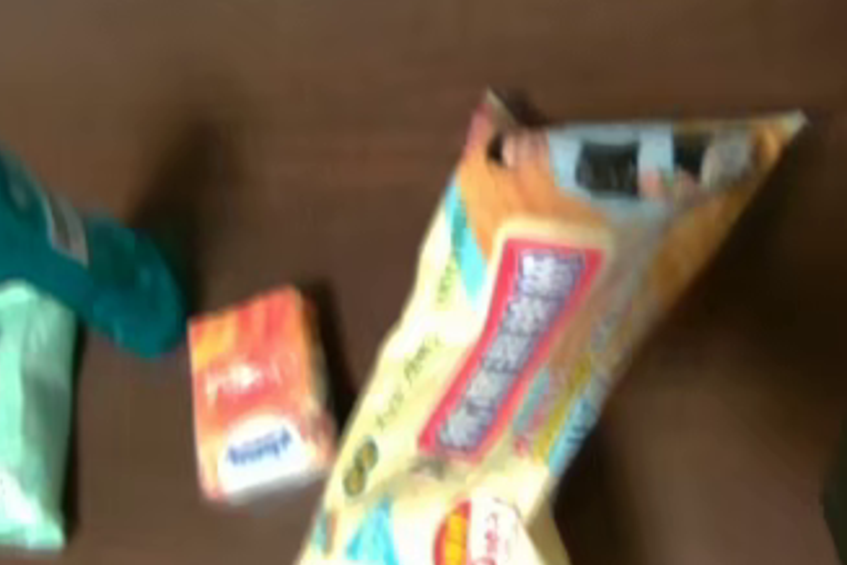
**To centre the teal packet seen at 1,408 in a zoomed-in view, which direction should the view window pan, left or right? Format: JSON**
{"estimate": "left"}

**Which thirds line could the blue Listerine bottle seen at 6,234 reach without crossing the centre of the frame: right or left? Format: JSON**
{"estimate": "left"}

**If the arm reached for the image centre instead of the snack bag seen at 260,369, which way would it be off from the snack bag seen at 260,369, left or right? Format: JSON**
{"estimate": "right"}

